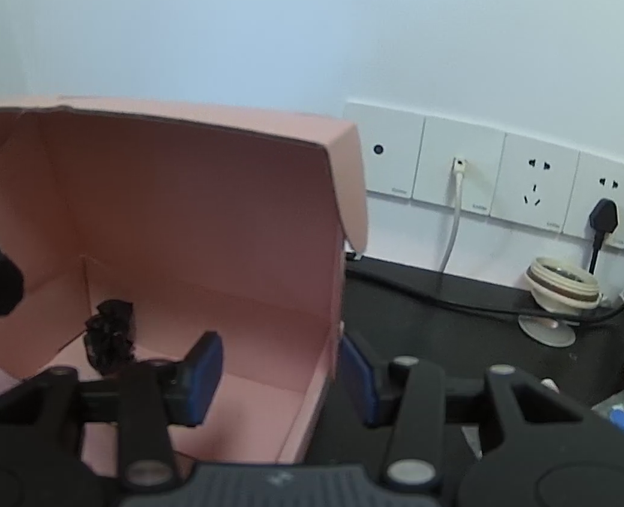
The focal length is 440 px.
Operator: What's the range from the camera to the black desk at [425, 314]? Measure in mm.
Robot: 373 mm
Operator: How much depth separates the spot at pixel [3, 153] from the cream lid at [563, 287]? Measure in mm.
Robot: 204 mm
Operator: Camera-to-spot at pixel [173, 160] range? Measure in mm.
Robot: 189 mm
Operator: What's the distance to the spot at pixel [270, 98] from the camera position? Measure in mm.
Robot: 467 mm
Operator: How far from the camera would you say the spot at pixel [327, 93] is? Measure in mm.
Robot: 449 mm
